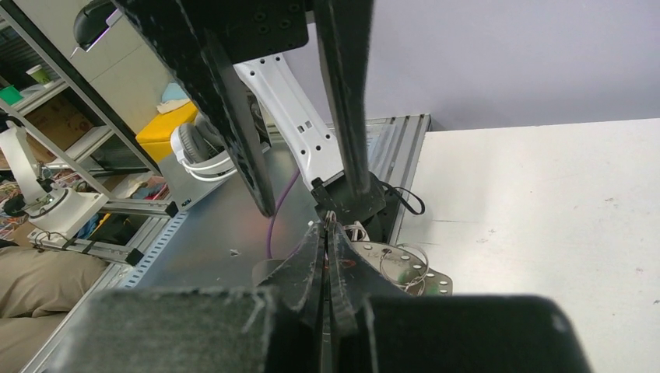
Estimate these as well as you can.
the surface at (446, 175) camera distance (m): 0.535
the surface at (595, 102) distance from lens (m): 0.550
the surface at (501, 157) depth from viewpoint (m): 0.522
